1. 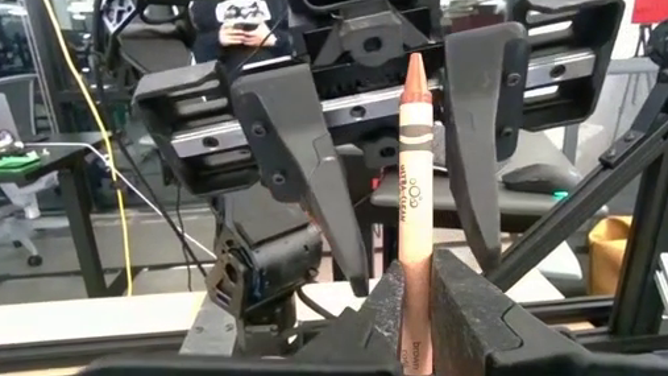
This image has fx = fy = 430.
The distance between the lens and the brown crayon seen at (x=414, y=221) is 10.0 cm.
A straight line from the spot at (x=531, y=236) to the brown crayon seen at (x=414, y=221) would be 30.4 cm long.
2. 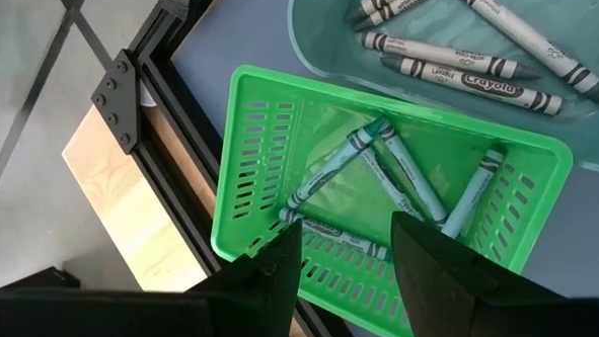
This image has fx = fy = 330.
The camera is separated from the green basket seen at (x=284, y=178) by 22.8 cm.
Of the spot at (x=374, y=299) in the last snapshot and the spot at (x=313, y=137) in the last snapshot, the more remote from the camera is the spot at (x=313, y=137) in the last snapshot.
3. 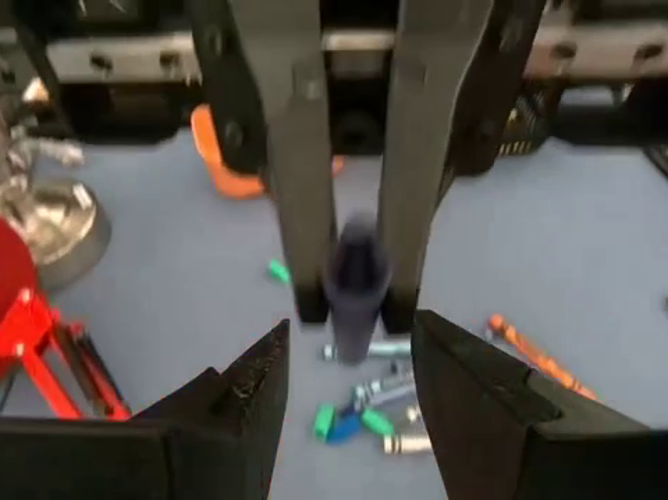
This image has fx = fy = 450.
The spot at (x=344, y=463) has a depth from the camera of 29.1 cm.
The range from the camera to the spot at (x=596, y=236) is 42.2 cm.
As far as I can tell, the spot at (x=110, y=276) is 39.2 cm from the camera.
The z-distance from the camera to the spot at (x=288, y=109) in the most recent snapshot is 8.7 cm.
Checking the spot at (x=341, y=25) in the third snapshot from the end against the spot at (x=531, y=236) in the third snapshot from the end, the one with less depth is the spot at (x=341, y=25) in the third snapshot from the end.
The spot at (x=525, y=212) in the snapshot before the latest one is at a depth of 12.9 cm.
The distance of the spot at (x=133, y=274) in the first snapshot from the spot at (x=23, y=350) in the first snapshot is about 185.1 cm.
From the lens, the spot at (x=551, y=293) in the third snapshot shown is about 38.1 cm away.
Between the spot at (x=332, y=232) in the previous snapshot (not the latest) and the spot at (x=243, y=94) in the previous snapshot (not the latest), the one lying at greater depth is the spot at (x=332, y=232) in the previous snapshot (not the latest).
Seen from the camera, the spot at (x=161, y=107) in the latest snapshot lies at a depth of 14.3 cm.
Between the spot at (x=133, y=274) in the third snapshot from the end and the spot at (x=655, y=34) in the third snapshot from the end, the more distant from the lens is the spot at (x=133, y=274) in the third snapshot from the end.
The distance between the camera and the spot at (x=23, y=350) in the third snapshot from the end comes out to 42.8 cm.
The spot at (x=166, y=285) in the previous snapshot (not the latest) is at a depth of 32.4 cm.
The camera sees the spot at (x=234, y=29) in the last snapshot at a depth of 10.0 cm.
